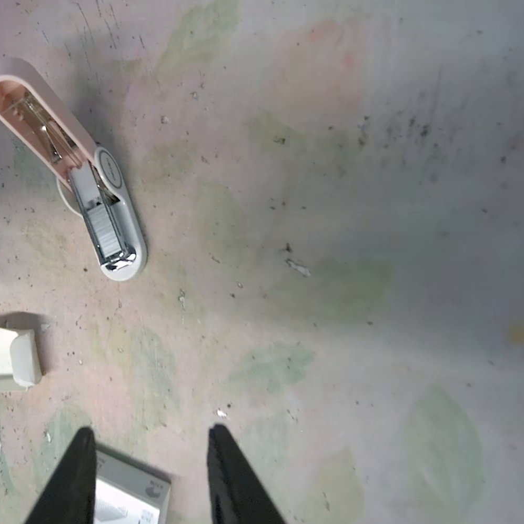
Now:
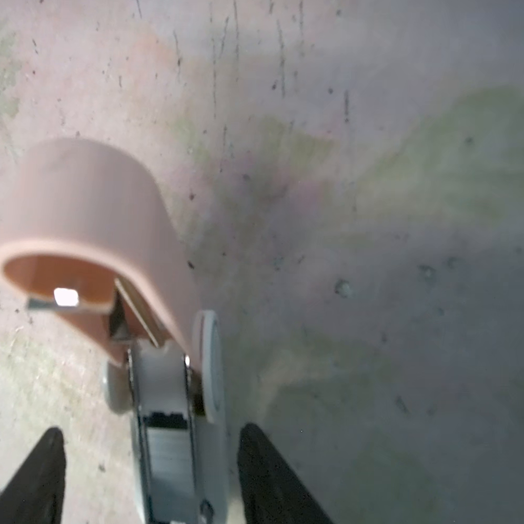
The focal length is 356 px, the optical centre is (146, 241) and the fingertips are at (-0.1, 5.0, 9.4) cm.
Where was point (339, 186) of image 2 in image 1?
[149, 75]
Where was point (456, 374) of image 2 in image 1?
[220, 133]
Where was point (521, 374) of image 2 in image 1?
[244, 119]
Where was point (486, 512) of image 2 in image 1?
[254, 190]
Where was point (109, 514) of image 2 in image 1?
[95, 293]
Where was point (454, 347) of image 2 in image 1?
[216, 121]
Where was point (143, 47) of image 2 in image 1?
[53, 55]
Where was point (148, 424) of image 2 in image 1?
[87, 210]
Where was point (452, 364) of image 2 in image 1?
[217, 130]
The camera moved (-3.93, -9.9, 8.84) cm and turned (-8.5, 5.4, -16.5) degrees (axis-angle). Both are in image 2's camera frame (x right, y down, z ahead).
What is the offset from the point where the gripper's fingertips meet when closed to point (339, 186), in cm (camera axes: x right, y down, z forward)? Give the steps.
Same point in image 1: (149, 75)
Lens distortion: small, but non-square pixels can throw off triangulation
Depth by eye ≈ 9.5 cm
Right of the camera = (x − centre x) × depth / focal length = (339 − 146) × 9.5 / 356 = 5.2 cm
Down from the camera = (y − centre y) × depth / focal length = (186 − 241) × 9.5 / 356 = -1.5 cm
From the fingertips = (right, down, depth) − fingertips = (5.2, -1.5, 9.5) − (-0.1, 5.0, 9.4) = (5.3, -6.5, 0.1) cm
Would closing now pinch that exact spot? no
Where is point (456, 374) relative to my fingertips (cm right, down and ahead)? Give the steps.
Same point in image 1: (220, 133)
Lens distortion: small, but non-square pixels can throw off triangulation
Depth by eye ≈ 8.9 cm
Right of the camera ≈ 7.8 cm
Down from the camera ≈ 3.1 cm
From the fingertips = (right, down, depth) − fingertips = (7.8, 3.1, 8.9) − (-0.1, 5.0, 9.4) = (7.9, -1.9, -0.5) cm
Would closing now pinch that exact spot? no
